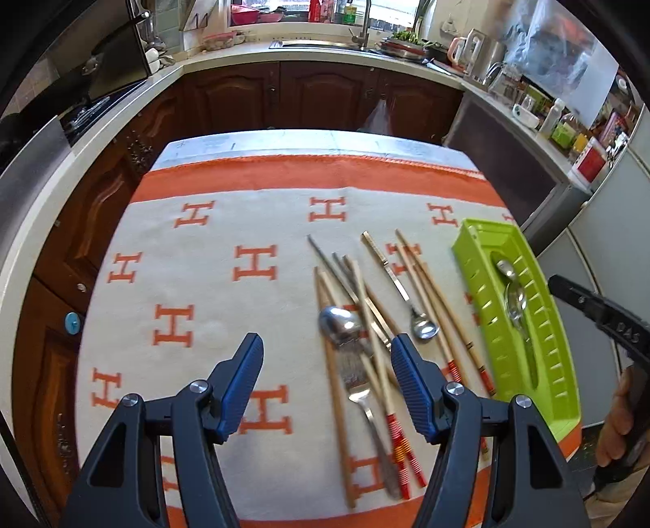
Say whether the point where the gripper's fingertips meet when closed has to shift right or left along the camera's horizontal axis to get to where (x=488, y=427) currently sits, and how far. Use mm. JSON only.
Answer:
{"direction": "right", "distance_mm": 56}

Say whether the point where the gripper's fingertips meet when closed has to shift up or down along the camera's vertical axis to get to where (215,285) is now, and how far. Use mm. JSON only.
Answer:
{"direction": "up", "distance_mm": 25}

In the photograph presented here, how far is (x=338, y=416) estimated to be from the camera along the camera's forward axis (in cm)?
18.8

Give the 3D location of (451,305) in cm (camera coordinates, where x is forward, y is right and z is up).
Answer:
(25.6, 14.4, -3.4)

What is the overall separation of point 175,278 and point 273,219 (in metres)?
0.133

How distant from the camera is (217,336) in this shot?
0.212 m

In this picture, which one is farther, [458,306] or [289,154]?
[289,154]

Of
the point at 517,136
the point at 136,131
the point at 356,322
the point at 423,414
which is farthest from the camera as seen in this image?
the point at 517,136

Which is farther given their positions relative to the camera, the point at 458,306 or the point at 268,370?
the point at 458,306

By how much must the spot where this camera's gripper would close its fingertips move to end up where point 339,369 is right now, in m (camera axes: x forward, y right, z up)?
(0.079, 0.014, -0.048)

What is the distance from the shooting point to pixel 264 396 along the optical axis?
0.191 meters

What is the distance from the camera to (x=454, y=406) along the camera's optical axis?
66 mm

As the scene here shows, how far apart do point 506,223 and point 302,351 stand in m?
0.319

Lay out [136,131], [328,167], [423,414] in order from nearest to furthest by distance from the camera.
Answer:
[423,414] < [328,167] < [136,131]

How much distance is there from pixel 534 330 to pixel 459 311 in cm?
13.6

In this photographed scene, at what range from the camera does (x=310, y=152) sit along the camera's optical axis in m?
0.378

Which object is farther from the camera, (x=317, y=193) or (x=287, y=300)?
(x=317, y=193)

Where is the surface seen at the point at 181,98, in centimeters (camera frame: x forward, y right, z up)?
(60.7, -49.9, 62.5)

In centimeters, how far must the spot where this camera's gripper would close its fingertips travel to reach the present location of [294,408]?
9.9

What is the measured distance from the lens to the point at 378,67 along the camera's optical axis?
2.132 ft

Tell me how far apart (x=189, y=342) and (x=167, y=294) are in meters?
0.061

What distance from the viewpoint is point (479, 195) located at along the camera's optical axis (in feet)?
1.253

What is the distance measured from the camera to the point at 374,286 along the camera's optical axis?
0.258 meters

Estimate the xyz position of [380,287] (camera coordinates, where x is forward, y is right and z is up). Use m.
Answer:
(0.258, 0.059, -0.012)

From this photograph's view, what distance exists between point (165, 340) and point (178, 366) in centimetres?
3.0

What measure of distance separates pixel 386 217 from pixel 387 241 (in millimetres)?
40

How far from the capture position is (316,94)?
74.1 centimetres
